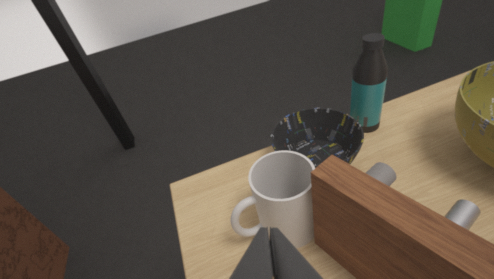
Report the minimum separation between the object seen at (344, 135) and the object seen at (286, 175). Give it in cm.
1.9 centimeters.
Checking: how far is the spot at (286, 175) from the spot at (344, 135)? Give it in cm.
15.0 centimeters.
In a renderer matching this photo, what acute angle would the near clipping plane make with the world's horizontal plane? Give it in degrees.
50 deg.
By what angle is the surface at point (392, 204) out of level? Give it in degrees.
0 deg.
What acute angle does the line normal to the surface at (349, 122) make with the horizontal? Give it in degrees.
15 deg.
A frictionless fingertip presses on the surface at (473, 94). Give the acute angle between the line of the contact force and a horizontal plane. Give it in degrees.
19 deg.
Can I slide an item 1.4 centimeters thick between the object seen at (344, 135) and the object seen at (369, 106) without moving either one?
Yes.
